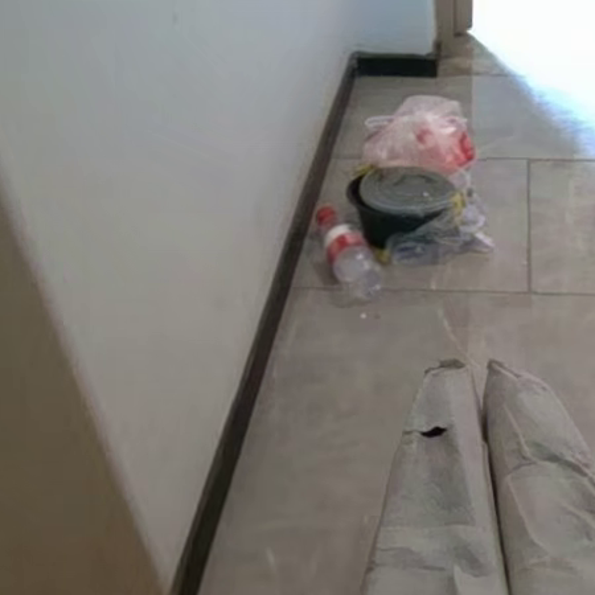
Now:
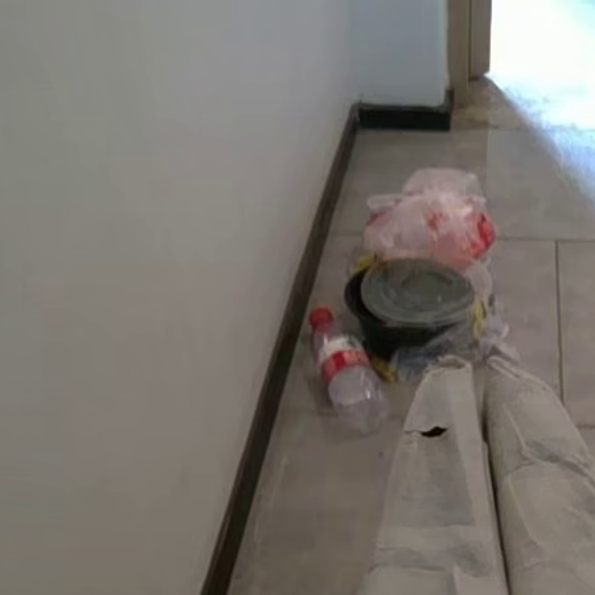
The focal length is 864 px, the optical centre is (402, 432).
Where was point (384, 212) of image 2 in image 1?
[379, 130]
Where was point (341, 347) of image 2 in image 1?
[343, 231]
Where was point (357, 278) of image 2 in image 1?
[356, 181]
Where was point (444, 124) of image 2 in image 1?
[433, 71]
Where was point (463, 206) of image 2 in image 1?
[447, 126]
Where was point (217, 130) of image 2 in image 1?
[245, 31]
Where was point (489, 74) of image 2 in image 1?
[472, 31]
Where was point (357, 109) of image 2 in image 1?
[355, 57]
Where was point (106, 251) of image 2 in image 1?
[172, 93]
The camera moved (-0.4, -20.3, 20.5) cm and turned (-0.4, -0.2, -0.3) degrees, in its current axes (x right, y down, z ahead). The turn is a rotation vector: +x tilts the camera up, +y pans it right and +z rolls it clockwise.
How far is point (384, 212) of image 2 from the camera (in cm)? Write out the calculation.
In image 1: (379, 130)
Lens distortion: small
Without the rotation = (379, 130) rotated by (0.4, 0.2, 0.3) degrees = (384, 123)
Shift in y = 123 − 212 = -89 px
Pixels from centre = 123 − 432 = -309 px
Depth = (focal length × move down − pixels from centre × move ahead) ÷ shift = (864 × (-20.3) − (-309) × 20.5) ÷ (-89) = (-17539.2 − (-6334.5)) ÷ (-89) = -11204.7 ÷ (-89) = 125.9 cm
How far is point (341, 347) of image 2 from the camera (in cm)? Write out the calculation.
In image 1: (343, 231)
Lens distortion: small
Without the rotation = (343, 231) rotated by (0.4, 0.2, 0.3) degrees = (347, 224)
Shift in y = 224 − 347 = -123 px
Pixels from centre = 224 − 432 = -208 px
Depth = (focal length × move down − pixels from centre × move ahead) ÷ shift = (864 × (-20.3) − (-208) × 20.5) ÷ (-123) = (-17539.2 − (-4264)) ÷ (-123) = -13275.2 ÷ (-123) = 107.9 cm
